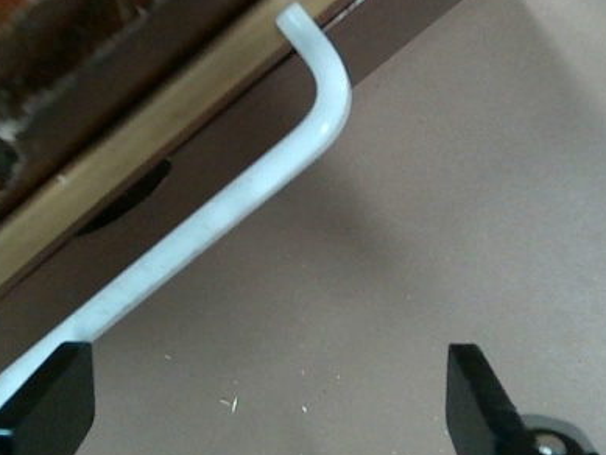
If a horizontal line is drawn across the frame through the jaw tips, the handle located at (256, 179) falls above it.
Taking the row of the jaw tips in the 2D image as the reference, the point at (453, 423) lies below it.
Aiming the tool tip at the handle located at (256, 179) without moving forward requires 1 mm to the left and 56 mm up.
